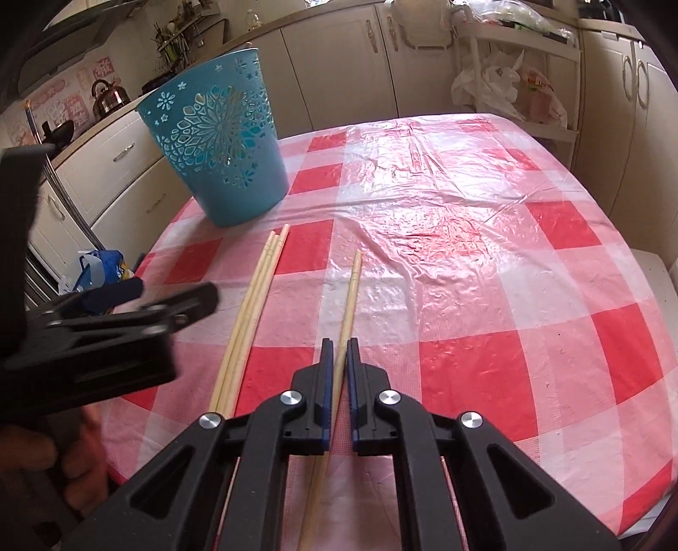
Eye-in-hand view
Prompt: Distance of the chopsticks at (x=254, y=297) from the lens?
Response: About 17.6 centimeters.

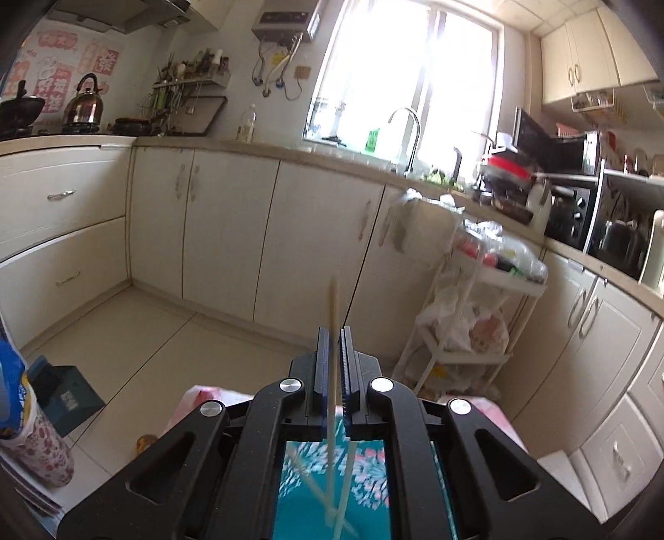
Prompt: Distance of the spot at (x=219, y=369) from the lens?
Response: About 85.8 centimeters.

